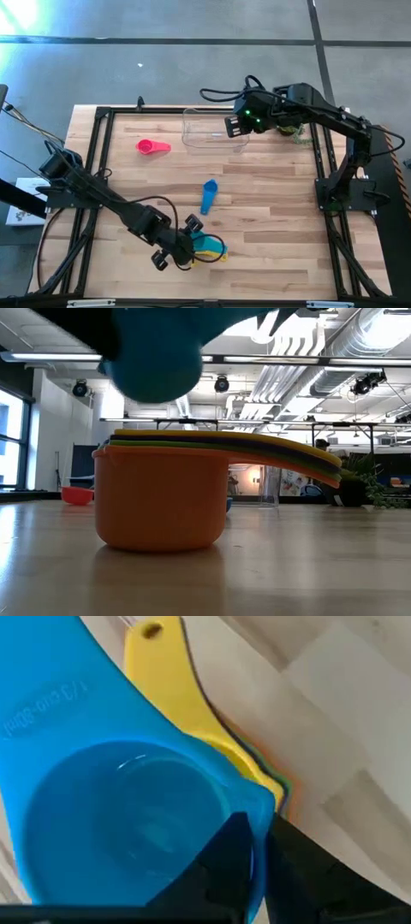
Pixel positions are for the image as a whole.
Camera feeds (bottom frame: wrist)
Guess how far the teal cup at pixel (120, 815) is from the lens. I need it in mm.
Approximately 122mm.
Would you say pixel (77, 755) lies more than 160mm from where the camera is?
Nope.
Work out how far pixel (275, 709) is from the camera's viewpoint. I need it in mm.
The camera is 219mm from pixel (275, 709).
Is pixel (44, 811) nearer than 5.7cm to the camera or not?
Nope.
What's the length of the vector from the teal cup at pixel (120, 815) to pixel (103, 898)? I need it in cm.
I'd say 2.5cm.
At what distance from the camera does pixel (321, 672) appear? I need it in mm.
Somewhere near 213mm.
